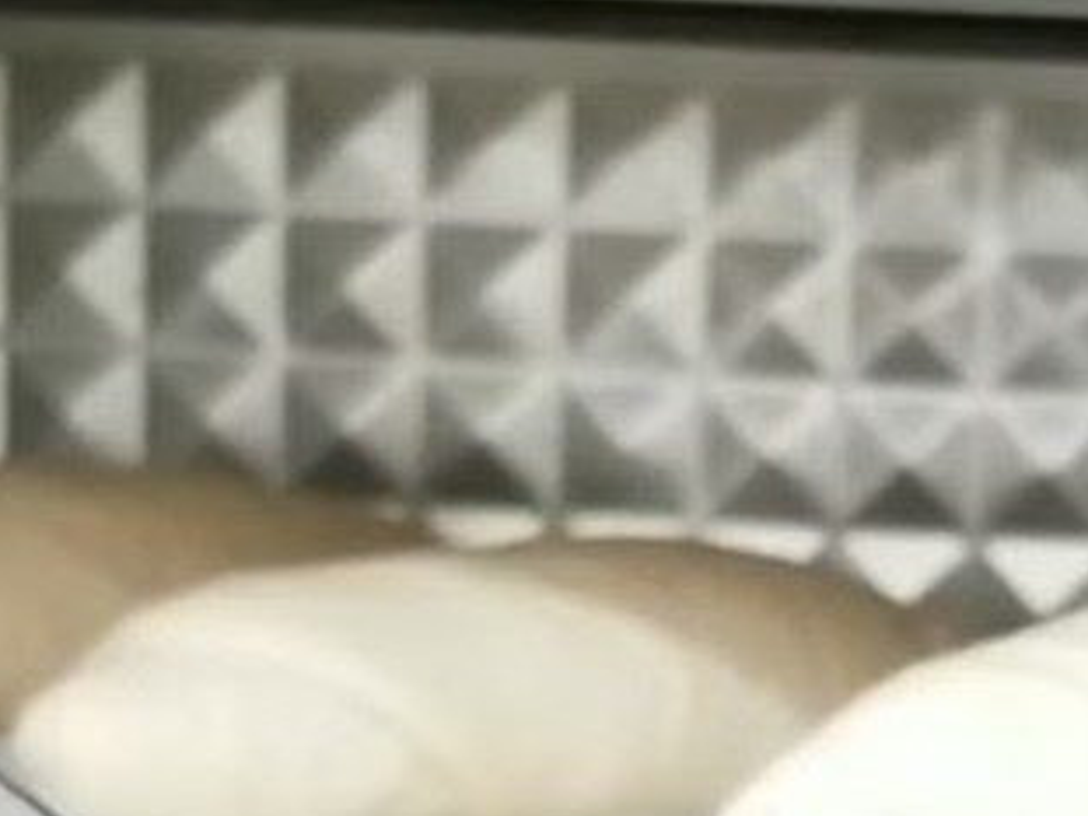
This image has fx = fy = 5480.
Check whether the distance from the camera to the shaped bread dough seen at column 456, row 695 exceeds 35 centimetres. Return a boolean.
True
Compared with the spot at pixel column 778, row 674, is the spot at pixel column 278, row 229 closer to the camera? Return a boolean.
False
For the log: distance between the shaped bread dough seen at column 456, row 695 and the spot at pixel column 446, row 432? (Unit: cm)
About 18.6 centimetres
What depth would a depth sensor at the camera report for the spot at pixel column 446, row 432? (Unit: cm)
About 94.3 centimetres
What's the distance between the spot at pixel column 278, row 229 and the spot at pixel column 613, row 768? (Unit: cm)
About 19.1 centimetres
